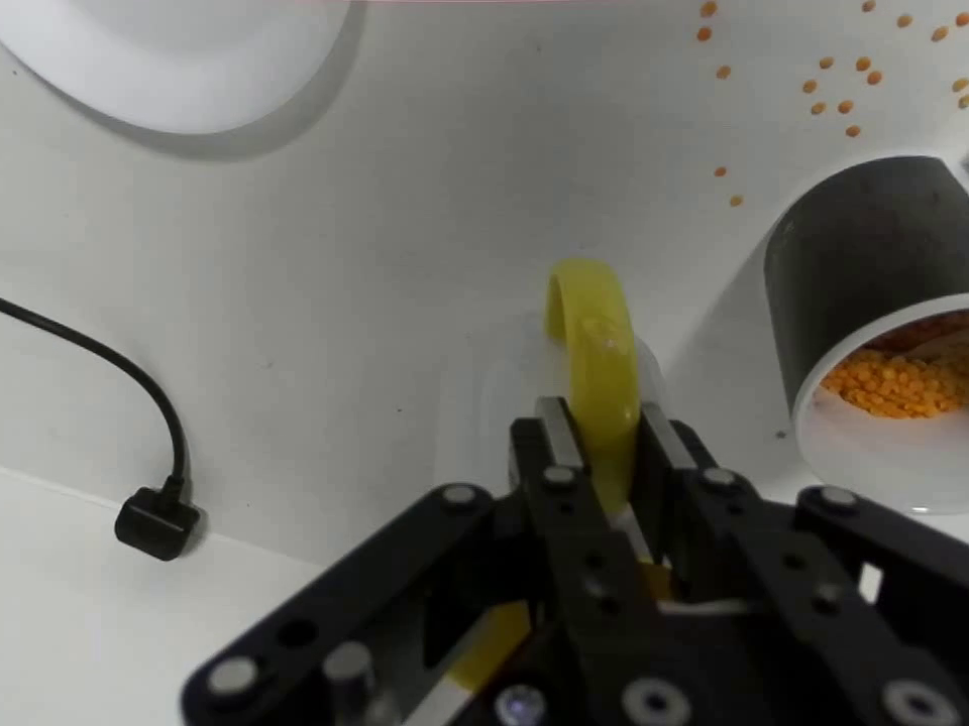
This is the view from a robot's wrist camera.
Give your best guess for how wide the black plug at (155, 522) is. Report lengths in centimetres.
About 4.7 cm.
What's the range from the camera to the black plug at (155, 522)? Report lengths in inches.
Estimated at 18.8 in.
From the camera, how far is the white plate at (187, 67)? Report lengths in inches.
About 11.6 in from the camera.
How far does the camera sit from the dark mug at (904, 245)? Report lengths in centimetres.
I'd estimate 21.4 cm.
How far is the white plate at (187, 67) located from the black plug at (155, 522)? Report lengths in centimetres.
~31.3 cm
